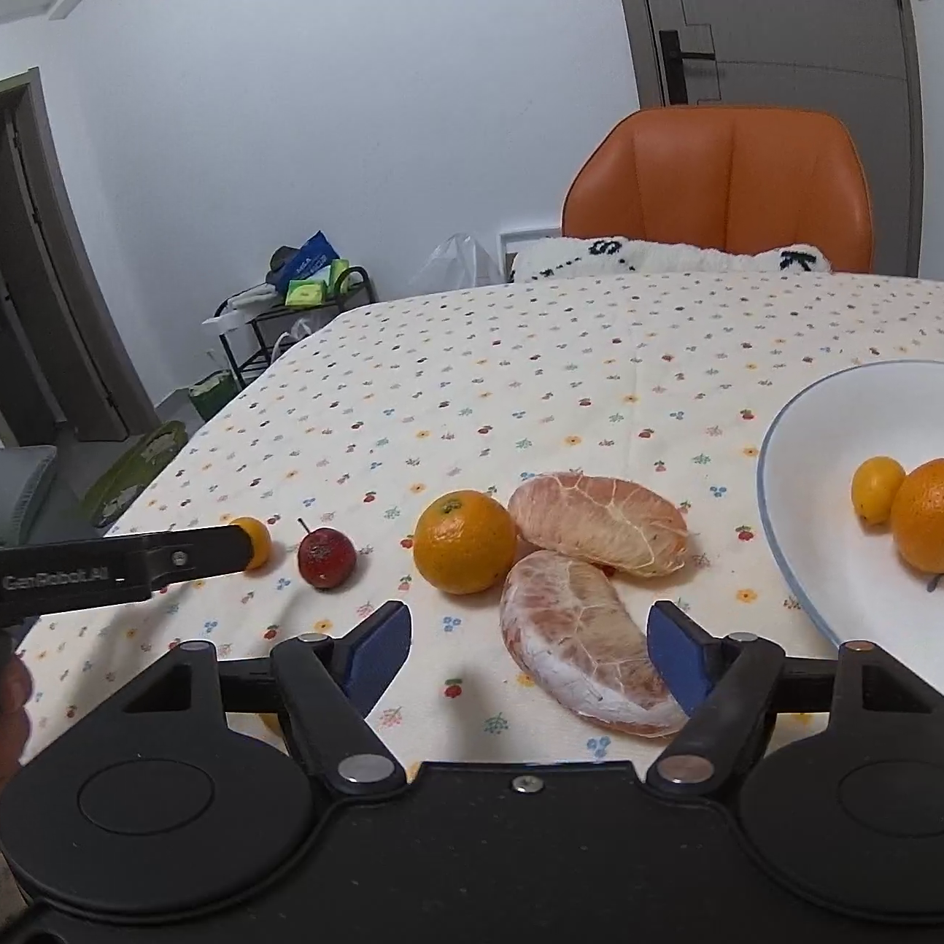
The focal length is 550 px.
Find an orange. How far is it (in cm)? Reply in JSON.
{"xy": [465, 538], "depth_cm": 19.2}
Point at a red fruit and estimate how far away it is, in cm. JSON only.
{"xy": [327, 558], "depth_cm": 21.4}
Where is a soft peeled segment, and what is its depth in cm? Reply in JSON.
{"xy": [570, 633], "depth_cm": 15.9}
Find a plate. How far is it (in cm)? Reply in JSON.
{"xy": [902, 406], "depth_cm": 20.7}
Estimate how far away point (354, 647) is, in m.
0.102
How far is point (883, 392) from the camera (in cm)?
20.9
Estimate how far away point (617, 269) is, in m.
0.701
